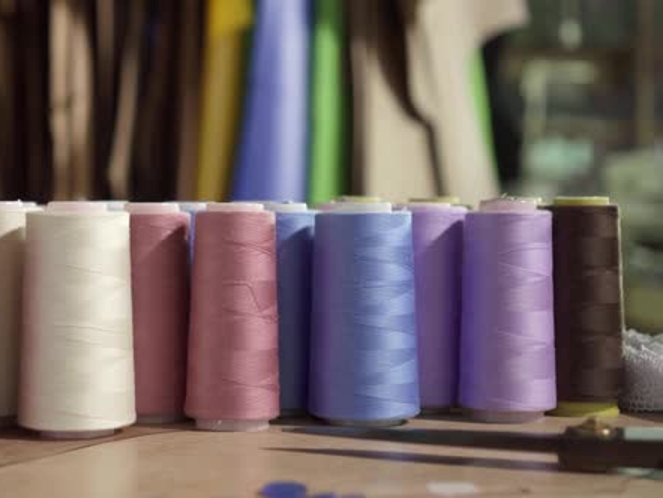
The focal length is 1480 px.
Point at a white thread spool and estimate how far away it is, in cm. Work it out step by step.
Position in the image: (75, 323)
Edges: (75, 437), (78, 203)
Size in the image = √((78 − 75)² + (437 − 203)²) = 234 px
True size ≈ 11.5 cm
Depth = focal length × true size ÷ size in the image = 1480 × 11.5 ÷ 234 = 72.7 cm
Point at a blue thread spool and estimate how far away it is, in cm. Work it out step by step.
Position in the image: (363, 317)
Edges: (363, 203), (365, 425)
Size in the image = √((365 − 363)² + (425 − 203)²) = 222 px
True size ≈ 11.2 cm
Depth = focal length × true size ÷ size in the image = 1480 × 11.2 ÷ 222 = 74.7 cm
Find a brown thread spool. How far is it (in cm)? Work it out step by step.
Position in the image: (587, 306)
Edges: (585, 197), (590, 414)
Size in the image = √((590 − 585)² + (414 − 197)²) = 217 px
True size ≈ 11.4 cm
Depth = focal length × true size ÷ size in the image = 1480 × 11.4 ÷ 217 = 77.8 cm
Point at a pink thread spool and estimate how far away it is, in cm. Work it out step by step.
Position in the image: (233, 320)
Edges: (233, 428), (236, 203)
Size in the image = √((236 − 233)² + (428 − 203)²) = 225 px
True size ≈ 11.3 cm
Depth = focal length × true size ÷ size in the image = 1480 × 11.3 ÷ 225 = 74.3 cm
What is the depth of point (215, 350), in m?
0.742
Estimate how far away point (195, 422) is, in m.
0.756
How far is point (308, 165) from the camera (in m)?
1.018
